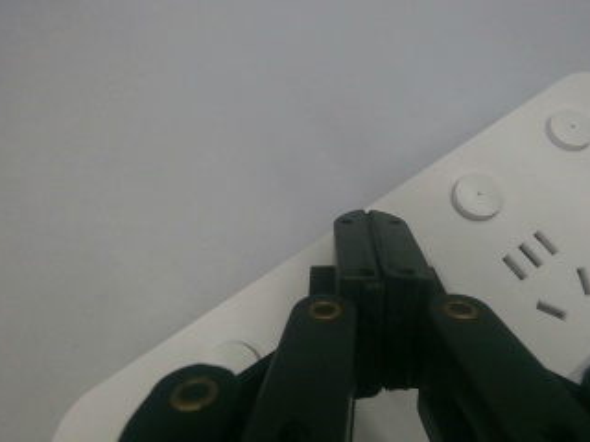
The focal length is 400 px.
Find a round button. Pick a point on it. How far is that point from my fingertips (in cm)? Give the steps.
Where the fingertips would meet: pixel (353, 244), depth ≈ 11.2 cm
Round button: pixel (476, 197), depth ≈ 11.9 cm
Forward = object depth - fingertip depth = 11.9 - 11.2 = 0.7 cm
Right of the fingertips ≈ 3.7 cm
Down from the fingertips ≈ -1.3 cm
Distance = √(forward² + right² + down²) = √(0.7² + 3.7² + (-1.3)²) = 4.0 cm
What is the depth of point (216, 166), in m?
0.161
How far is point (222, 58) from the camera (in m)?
0.184
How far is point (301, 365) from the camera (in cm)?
5.8
